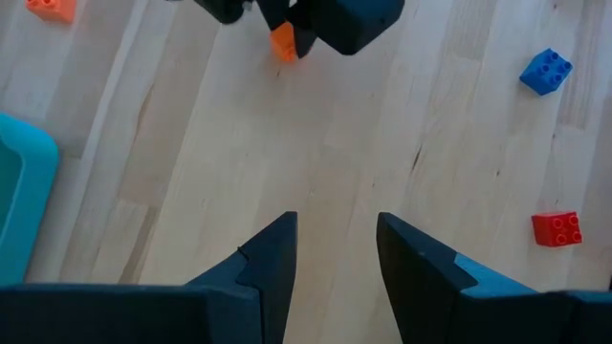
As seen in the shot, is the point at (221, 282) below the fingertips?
yes

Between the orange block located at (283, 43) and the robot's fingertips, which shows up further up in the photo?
the orange block located at (283, 43)

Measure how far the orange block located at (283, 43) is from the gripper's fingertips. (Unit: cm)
25.4 centimeters

